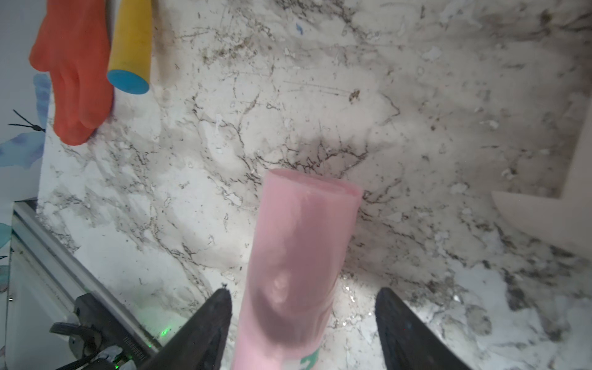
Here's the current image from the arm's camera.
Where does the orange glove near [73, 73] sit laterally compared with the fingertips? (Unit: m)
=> 0.222 m left
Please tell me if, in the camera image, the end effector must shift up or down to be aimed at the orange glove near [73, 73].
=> up
